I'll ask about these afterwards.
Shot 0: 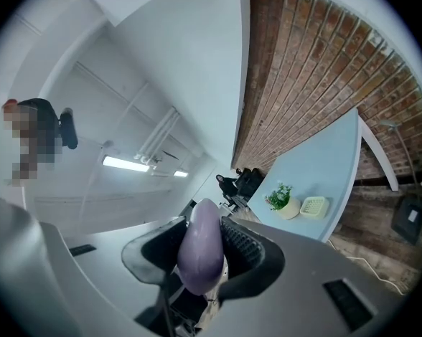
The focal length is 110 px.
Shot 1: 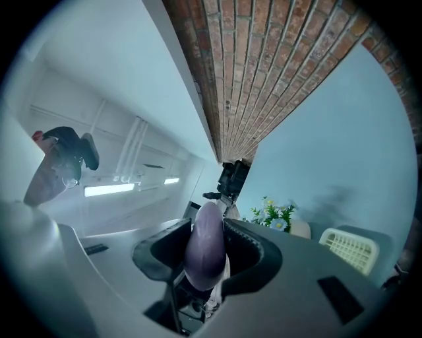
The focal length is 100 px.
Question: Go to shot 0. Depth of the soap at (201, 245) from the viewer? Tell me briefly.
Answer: Maybe 0.07 metres.

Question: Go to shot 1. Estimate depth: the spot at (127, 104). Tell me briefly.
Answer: Around 1.00 metres.

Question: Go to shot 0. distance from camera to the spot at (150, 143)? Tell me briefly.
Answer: Somewhere near 1.94 metres.

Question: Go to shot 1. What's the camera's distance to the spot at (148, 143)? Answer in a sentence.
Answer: The depth is 2.32 metres.

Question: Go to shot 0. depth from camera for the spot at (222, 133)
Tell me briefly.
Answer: Somewhere near 1.67 metres.

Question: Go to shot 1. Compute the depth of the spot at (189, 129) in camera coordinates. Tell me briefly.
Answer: Estimated at 1.28 metres.

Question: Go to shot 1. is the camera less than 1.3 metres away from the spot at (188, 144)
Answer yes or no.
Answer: No

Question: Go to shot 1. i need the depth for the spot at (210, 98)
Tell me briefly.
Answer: Looks like 0.72 metres.

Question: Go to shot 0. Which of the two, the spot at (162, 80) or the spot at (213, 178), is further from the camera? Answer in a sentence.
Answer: The spot at (213, 178) is farther.

